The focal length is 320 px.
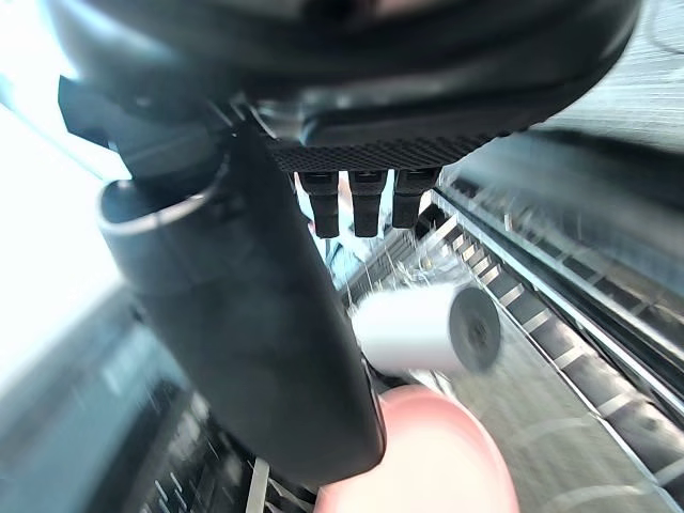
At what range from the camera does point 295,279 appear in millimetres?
62

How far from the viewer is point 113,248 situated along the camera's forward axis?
0.172ft

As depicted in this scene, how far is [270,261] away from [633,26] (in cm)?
6.5

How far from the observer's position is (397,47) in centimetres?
4.4

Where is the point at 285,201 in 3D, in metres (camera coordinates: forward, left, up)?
(0.060, 0.011, 0.011)

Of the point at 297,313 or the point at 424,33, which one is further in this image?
the point at 297,313

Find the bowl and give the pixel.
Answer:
[428, 461]

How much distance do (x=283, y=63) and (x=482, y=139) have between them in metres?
0.041

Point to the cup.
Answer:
(428, 326)

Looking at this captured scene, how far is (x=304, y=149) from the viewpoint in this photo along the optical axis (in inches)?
2.75

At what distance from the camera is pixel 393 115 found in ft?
0.178

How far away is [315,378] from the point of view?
0.068 meters

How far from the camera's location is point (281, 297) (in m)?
0.061

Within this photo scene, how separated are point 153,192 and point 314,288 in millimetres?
33

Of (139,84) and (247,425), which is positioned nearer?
(139,84)

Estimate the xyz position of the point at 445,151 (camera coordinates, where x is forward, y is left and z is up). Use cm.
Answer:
(7.0, -2.2, 2.4)

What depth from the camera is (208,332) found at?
60 mm
